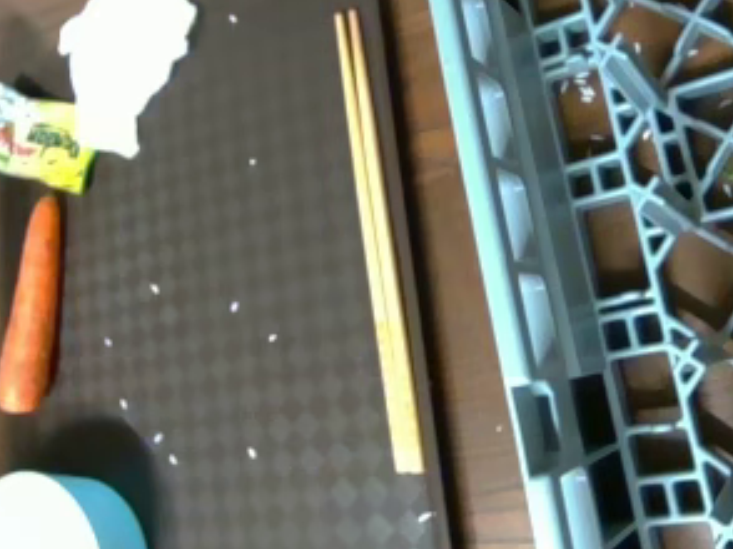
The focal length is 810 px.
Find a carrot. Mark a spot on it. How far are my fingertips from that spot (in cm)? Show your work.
Where the fingertips would meet: at (389, 500), depth: about 9.5 cm
Carrot: at (36, 303), depth: about 50.4 cm
Ahead = object depth - fingertip depth = 50.4 - 9.5 = 40.9 cm
Right of the fingertips: about -22.1 cm
Down from the fingertips: about 2.8 cm
Total distance = sqrt(ahead^2 + right^2 + down^2) = sqrt(40.9^2 + (-22.1)^2 + 2.8^2) = 46.6 cm
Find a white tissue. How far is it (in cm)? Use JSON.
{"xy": [125, 41], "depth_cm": 49.0}
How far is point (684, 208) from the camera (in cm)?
33.2
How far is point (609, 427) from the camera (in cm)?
33.4
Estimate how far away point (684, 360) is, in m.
0.325
